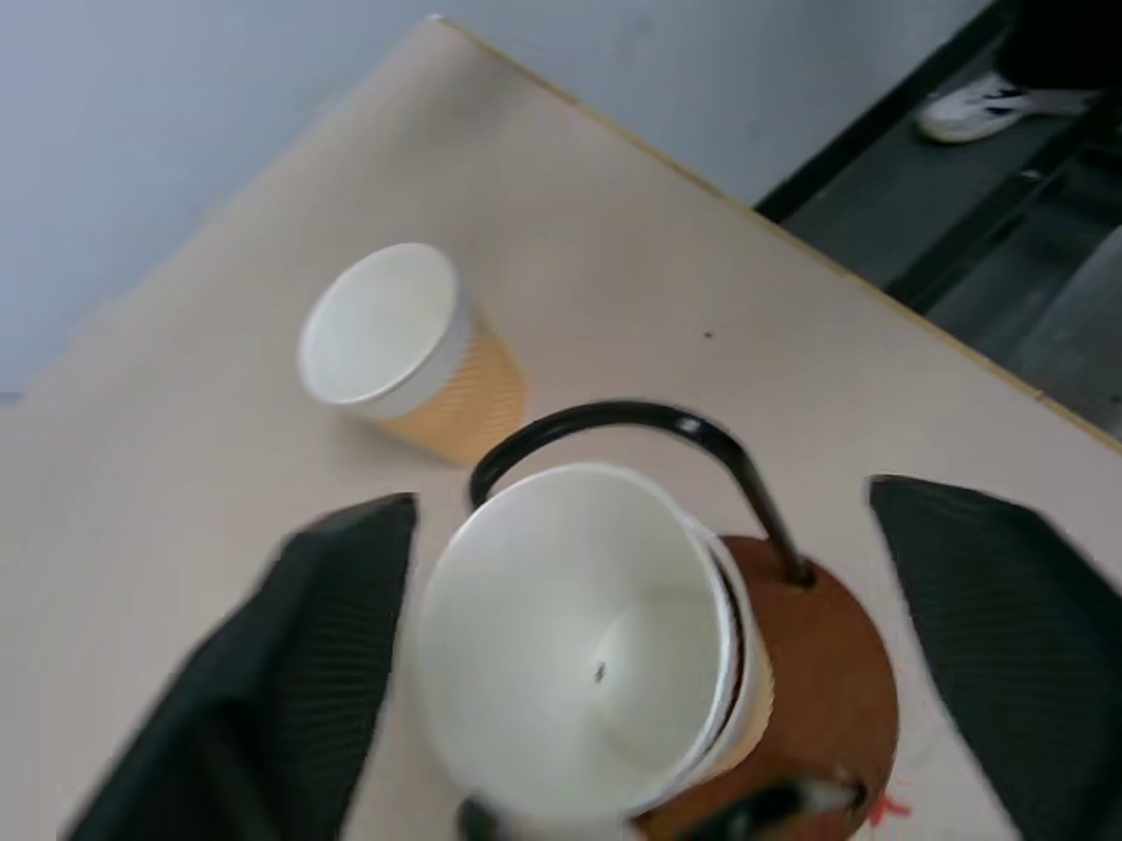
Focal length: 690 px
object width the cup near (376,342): 0.07 m
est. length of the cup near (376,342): 0.10 m
